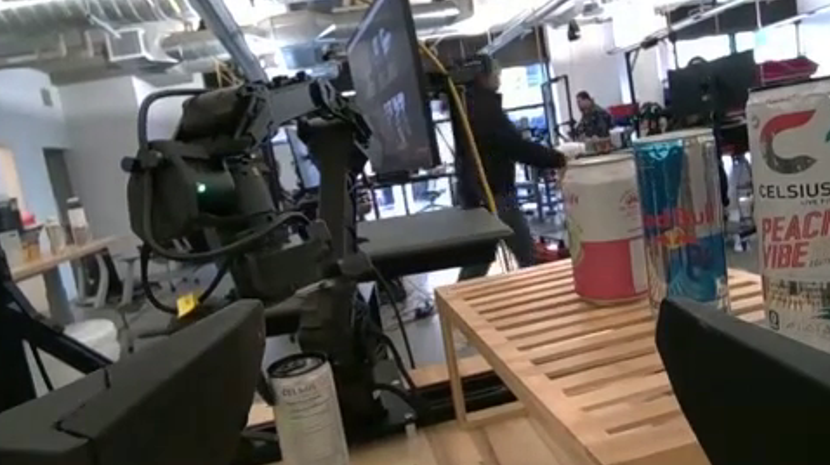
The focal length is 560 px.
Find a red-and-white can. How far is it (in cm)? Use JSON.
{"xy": [601, 183], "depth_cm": 45.3}
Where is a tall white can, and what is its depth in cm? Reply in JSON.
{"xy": [810, 122], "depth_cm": 29.0}
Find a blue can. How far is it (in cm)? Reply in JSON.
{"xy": [679, 155], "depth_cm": 37.4}
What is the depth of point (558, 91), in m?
5.23
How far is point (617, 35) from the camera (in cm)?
519.1
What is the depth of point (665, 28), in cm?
510.1
